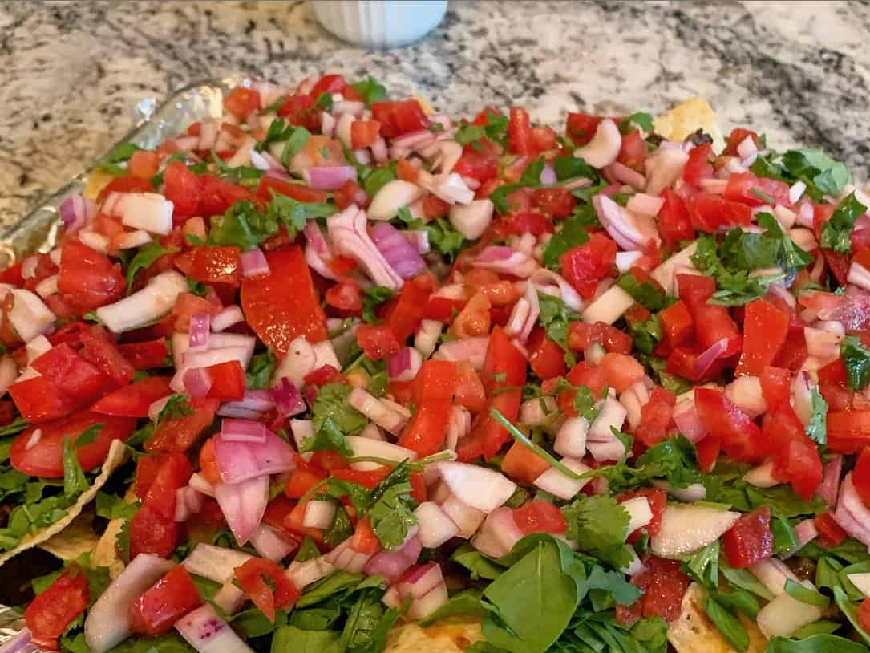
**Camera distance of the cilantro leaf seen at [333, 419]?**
About 38.4 centimetres

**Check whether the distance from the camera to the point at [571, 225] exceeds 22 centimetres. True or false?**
True

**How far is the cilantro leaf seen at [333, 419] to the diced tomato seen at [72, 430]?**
About 7.7 centimetres

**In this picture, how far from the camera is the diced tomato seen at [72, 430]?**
About 39.8 centimetres

